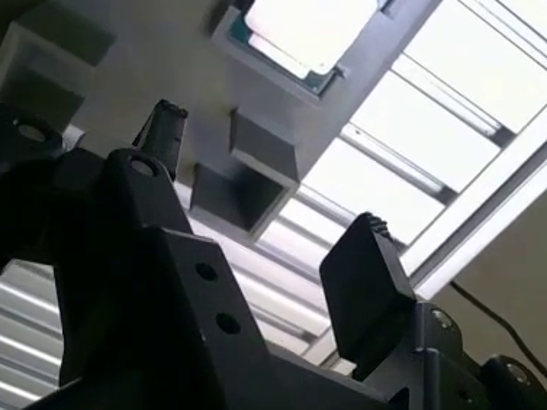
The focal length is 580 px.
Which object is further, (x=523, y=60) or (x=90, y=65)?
(x=523, y=60)

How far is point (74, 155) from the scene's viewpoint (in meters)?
0.110

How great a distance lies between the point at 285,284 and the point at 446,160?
11.0 cm

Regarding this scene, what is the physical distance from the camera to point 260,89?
25.6 centimetres

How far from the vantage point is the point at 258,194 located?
0.851 feet

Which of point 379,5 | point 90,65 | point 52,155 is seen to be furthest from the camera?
point 379,5

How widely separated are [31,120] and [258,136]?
0.154 metres

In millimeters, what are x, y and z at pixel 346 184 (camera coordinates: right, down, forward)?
(36, -10, 293)

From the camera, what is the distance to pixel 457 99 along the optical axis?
0.894 feet

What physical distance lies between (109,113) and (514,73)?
186mm

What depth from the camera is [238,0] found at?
0.772 ft

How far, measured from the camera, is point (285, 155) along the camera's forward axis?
25.3cm

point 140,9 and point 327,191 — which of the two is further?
point 327,191

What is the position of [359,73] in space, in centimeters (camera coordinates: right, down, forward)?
(3.7, -5.8, 25.4)

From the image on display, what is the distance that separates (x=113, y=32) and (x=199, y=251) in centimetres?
17.9

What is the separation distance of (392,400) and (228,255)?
0.710 ft

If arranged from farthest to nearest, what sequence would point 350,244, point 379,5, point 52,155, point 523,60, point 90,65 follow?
point 523,60 → point 379,5 → point 90,65 → point 350,244 → point 52,155

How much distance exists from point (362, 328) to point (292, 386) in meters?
0.050

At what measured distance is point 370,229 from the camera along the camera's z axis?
0.488 ft

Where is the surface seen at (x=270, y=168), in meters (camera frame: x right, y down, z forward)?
(-0.001, -0.015, 0.235)

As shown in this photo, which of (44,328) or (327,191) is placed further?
(44,328)

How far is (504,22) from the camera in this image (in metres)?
0.254

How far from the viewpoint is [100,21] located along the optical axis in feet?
0.777
